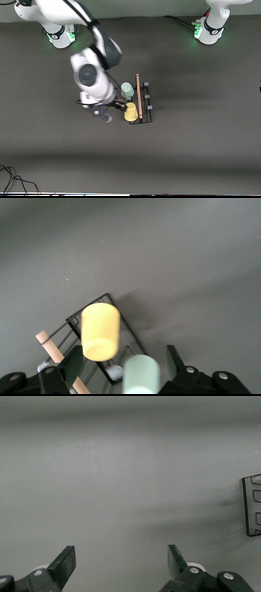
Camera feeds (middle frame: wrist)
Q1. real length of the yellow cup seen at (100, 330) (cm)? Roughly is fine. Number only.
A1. 10

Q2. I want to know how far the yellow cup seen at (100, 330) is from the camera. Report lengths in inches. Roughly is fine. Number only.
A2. 10

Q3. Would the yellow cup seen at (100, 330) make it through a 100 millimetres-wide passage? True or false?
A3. true

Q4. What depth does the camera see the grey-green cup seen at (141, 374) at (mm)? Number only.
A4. 291

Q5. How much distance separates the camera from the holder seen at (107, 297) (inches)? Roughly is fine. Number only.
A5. 15

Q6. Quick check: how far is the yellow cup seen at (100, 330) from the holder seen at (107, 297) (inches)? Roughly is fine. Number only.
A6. 6

